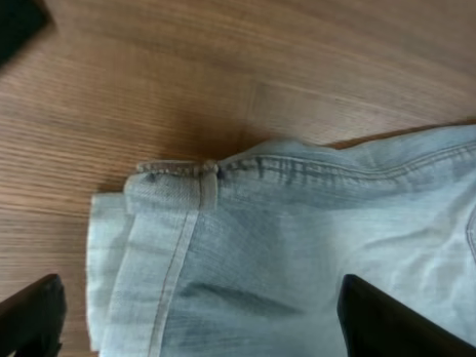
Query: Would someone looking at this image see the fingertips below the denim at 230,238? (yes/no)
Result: yes
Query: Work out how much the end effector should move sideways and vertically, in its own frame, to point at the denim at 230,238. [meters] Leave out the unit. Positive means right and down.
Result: [0.017, 0.061]
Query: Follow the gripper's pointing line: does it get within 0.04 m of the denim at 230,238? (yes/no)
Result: no
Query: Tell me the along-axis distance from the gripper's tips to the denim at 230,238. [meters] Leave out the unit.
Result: 0.104
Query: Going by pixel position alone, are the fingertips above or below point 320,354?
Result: above
